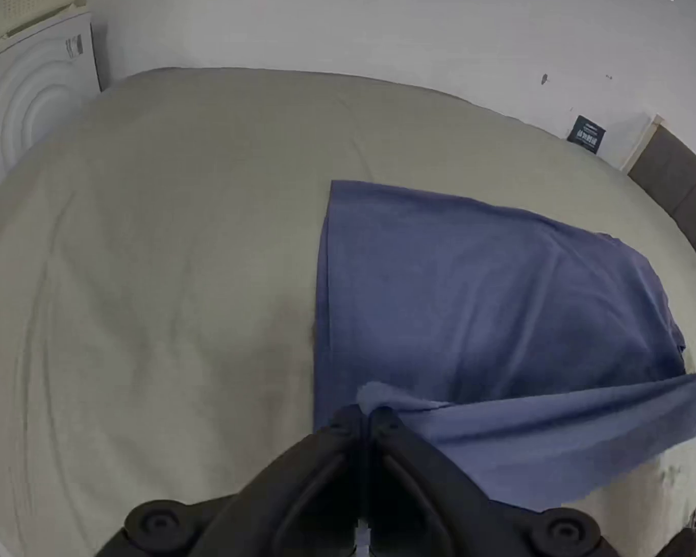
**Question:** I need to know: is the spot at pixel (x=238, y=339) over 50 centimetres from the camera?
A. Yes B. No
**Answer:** B

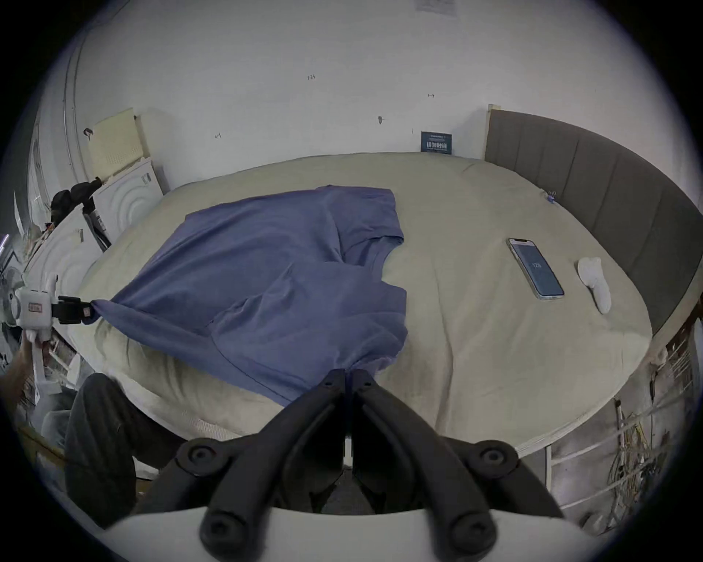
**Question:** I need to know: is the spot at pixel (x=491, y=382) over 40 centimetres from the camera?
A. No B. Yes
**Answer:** A

